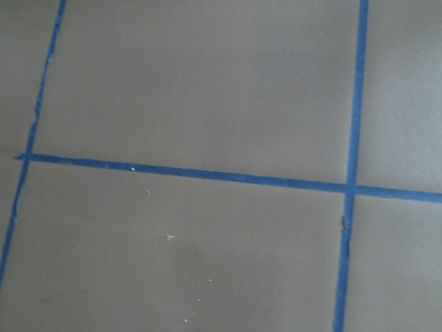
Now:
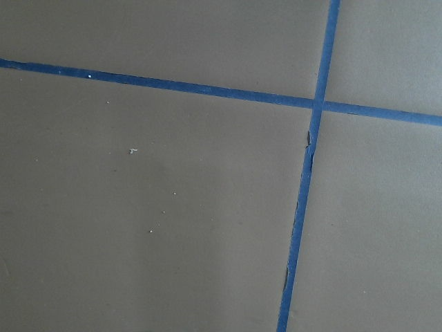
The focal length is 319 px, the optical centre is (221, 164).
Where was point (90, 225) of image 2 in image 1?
[128, 314]
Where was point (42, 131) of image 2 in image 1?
[87, 220]
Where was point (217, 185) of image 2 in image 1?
[253, 272]
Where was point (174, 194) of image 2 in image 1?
[211, 281]
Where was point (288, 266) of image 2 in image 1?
out of view
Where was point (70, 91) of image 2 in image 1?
[114, 182]
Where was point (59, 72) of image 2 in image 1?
[106, 166]
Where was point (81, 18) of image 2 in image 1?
[127, 118]
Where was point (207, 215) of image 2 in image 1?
[245, 303]
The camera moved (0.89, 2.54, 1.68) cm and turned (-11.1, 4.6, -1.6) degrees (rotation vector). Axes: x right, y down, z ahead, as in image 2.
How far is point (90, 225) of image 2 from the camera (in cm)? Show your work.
In image 1: (128, 314)
Lens distortion: small
Without the rotation = (128, 314) rotated by (11.1, -4.6, 1.6) degrees = (104, 244)
Disparity in y = 244 − 225 = 19 px
Pixels from centre = 244 − 164 = 80 px
Depth = (focal length × move down − pixels from centre × move ahead) ÷ disparity = (319 × 2.54 − 80 × 1.68) ÷ 19 = (810.26 − 134.4) ÷ 19 = 675.86 ÷ 19 = 35.6 cm
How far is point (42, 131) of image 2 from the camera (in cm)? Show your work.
In image 1: (87, 220)
Lens distortion: small
Without the rotation = (87, 220) rotated by (11.1, -4.6, 1.6) degrees = (57, 154)
Disparity in y = 154 − 131 = 23 px
Pixels from centre = 154 − 164 = -10 px
Depth = (focal length × move down − pixels from centre × move ahead) ÷ disparity = (319 × 2.54 − (-10) × 1.68) ÷ 23 = (810.26 − (-16.8)) ÷ 23 = 827.06 ÷ 23 = 36.0 cm
